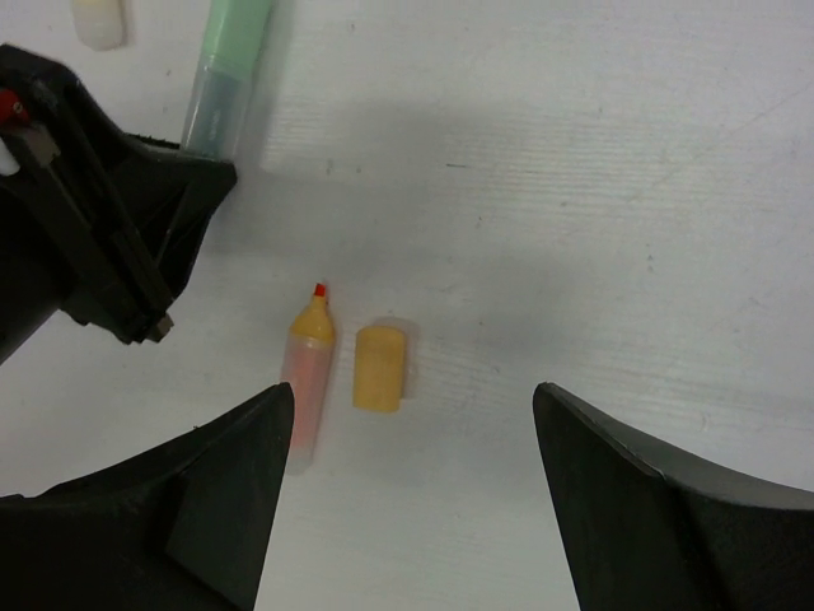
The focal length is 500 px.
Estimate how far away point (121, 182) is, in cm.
17.2
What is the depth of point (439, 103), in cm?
22.8
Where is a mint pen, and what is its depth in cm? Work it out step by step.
Pixel: (238, 22)
Opposite edges: (199, 69), (252, 81)
Size in pixels = sqrt((252 - 199)**2 + (81 - 69)**2) = 54 px
Actual size ~ 2.5 cm
Distance from the camera = focal length * actual size / size in pixels = 500 * 2.5 / 54 = 23.1 cm
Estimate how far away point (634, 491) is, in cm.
8.0
